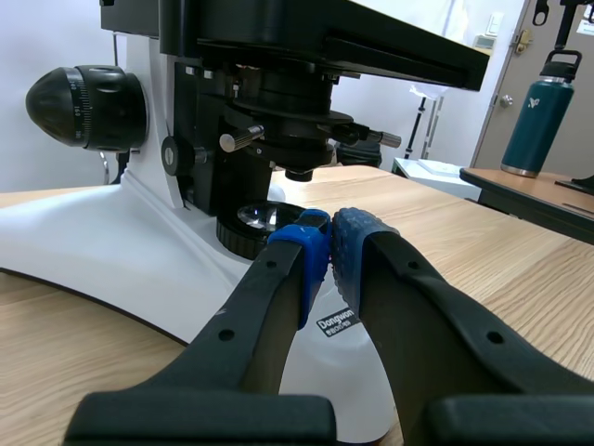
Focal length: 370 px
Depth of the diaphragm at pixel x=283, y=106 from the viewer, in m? Approximately 0.168 meters
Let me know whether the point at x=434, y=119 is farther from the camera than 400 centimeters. No
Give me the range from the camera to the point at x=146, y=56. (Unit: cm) Approximately 22.2 centimeters
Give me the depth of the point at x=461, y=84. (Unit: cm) Approximately 16.8 centimeters
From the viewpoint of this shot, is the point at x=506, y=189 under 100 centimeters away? Yes
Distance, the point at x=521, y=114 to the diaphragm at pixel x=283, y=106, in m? Approximately 0.987 meters
